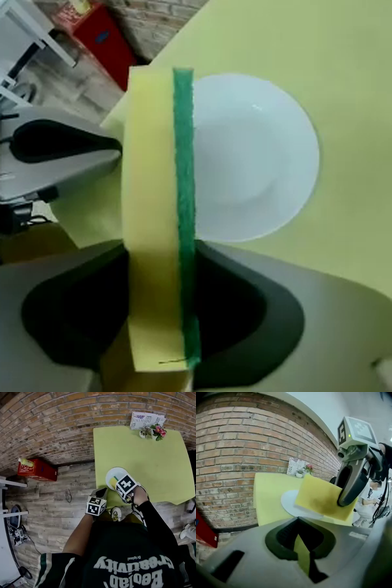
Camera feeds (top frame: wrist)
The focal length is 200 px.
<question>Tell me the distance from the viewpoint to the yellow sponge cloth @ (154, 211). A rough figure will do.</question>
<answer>I'd estimate 0.09 meters.</answer>
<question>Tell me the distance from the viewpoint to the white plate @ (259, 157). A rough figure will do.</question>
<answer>I'd estimate 0.17 meters.</answer>
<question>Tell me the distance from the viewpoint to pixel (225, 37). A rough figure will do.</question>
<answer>I'd estimate 0.19 meters.</answer>
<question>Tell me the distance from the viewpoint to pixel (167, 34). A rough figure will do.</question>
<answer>I'd estimate 0.65 meters.</answer>
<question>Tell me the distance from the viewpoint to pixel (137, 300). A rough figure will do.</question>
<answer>I'd estimate 0.09 meters.</answer>
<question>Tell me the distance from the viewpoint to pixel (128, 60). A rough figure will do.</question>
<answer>I'd estimate 0.89 meters.</answer>
